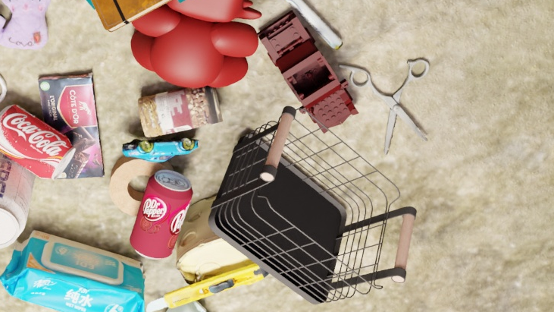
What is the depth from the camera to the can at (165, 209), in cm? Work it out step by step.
Edge pixels: (176, 171), (147, 258)
Actual span across the view ≈ 12.5 cm
Span in the image = √((176 - 147)² + (258 - 171)²) = 92 px
Focal length ≈ 700 px
Distance from the camera = focal length · actual span / span in the image = 700 · 12.5 / 92 = 95.1 cm
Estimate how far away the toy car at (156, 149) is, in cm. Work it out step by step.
Edge pixels: (122, 149), (198, 147)
Actual span across the view ≈ 10.3 cm
Span in the image = √((198 - 122)² + (149 - 147)²) = 76 px
Distance from the camera = focal length · actual span / span in the image = 700 · 10.3 / 76 = 94.9 cm
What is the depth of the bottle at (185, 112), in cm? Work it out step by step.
Edge pixels: (140, 119), (219, 102)
Actual span across the view ≈ 10.8 cm
Span in the image = √((219 - 140)² + (119 - 102)²) = 81 px
Distance from the camera = focal length · actual span / span in the image = 700 · 10.8 / 81 = 93.3 cm
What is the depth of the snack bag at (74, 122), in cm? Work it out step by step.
Edge pixels: (64, 74), (77, 178)
Actual span across the view ≈ 14.4 cm
Span in the image = √((77 - 64)² + (178 - 74)²) = 105 px
Distance from the camera = focal length · actual span / span in the image = 700 · 14.4 / 105 = 96.0 cm
